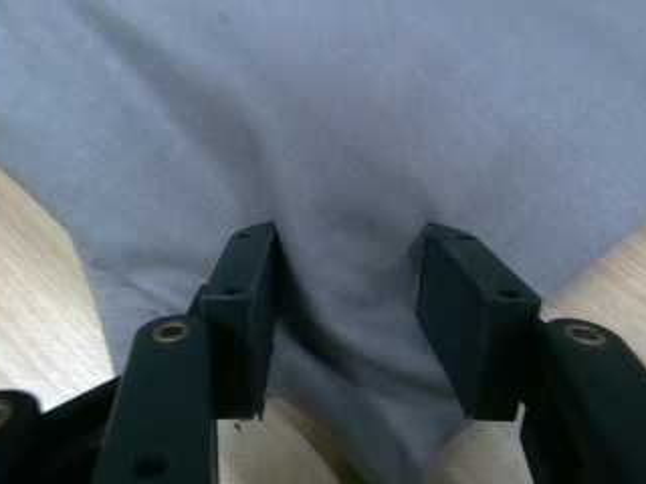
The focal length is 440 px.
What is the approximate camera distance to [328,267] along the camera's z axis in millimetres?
98

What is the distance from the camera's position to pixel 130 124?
116 millimetres

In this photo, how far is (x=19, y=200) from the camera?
124 mm

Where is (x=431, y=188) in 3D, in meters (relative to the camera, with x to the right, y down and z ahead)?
(0.026, -0.013, 0.109)

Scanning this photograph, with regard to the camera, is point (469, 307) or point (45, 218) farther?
point (45, 218)

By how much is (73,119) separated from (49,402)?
2.90 inches

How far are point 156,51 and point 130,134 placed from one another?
0.036 meters

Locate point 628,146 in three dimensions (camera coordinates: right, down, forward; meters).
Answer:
(0.080, -0.025, 0.117)

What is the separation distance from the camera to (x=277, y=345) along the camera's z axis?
0.310ft

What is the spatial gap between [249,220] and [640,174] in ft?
0.325

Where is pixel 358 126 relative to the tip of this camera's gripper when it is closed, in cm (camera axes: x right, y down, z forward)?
(0.6, -4.1, 1.7)

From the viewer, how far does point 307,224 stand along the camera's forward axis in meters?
0.101

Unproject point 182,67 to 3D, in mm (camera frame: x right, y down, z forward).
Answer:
(-44, -55, 135)

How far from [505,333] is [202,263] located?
6.5 centimetres

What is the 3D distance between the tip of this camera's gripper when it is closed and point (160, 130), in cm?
6.0

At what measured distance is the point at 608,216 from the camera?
0.107m

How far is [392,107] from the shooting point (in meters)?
0.132

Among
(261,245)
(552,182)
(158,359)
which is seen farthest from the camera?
(552,182)

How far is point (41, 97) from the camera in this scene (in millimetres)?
119

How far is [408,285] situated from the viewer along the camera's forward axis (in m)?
0.100

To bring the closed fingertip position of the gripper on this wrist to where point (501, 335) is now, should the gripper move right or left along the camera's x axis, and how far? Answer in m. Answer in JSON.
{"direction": "right", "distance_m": 0.024}

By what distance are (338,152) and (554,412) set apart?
0.280ft

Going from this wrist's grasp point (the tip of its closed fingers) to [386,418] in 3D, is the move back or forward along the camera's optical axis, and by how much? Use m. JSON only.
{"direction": "back", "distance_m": 0.025}

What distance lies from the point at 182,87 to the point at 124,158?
0.111 ft

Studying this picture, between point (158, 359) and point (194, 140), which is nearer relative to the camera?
point (158, 359)

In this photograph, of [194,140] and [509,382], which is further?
[194,140]

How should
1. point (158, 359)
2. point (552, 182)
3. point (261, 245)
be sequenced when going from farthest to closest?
1. point (552, 182)
2. point (261, 245)
3. point (158, 359)
